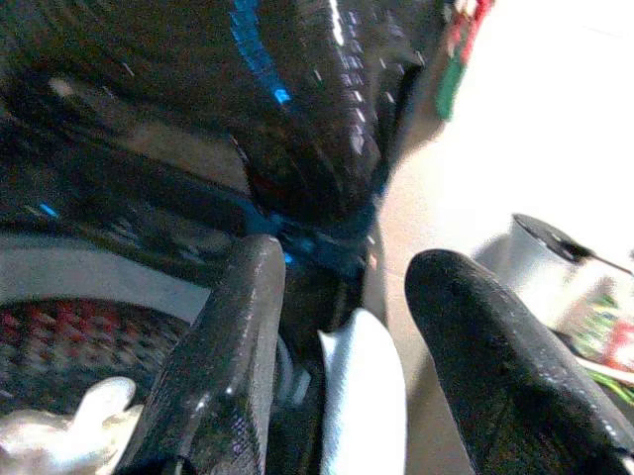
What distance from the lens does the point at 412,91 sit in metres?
0.38

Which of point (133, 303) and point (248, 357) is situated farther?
point (133, 303)

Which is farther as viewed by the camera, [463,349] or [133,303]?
[133,303]

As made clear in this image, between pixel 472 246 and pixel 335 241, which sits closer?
pixel 335 241

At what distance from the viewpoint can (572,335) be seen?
68.3 centimetres

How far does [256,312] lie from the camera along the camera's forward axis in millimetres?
68

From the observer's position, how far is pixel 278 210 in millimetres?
428

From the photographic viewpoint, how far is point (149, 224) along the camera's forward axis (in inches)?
19.01

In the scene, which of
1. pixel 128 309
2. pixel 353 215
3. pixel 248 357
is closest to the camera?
pixel 248 357

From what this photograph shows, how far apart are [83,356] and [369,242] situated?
1.325ft

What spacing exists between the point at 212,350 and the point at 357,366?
21.2 centimetres

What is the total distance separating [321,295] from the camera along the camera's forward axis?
40.8cm

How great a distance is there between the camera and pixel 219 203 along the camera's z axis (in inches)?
17.68

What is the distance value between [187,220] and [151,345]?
192 mm

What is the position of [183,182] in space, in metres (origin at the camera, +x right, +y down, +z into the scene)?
(-0.150, -0.056, 0.454)

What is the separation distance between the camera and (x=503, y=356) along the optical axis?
2.48 inches

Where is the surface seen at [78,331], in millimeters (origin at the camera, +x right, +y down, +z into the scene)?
(-318, 133, 532)

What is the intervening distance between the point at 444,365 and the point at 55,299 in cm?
59.2

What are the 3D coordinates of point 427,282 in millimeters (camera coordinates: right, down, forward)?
(26, 12, 92)

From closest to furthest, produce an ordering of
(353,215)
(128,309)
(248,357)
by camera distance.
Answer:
(248,357), (353,215), (128,309)

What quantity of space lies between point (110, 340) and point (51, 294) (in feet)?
0.33

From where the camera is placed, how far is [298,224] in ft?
1.39

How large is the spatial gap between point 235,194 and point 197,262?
0.10 m
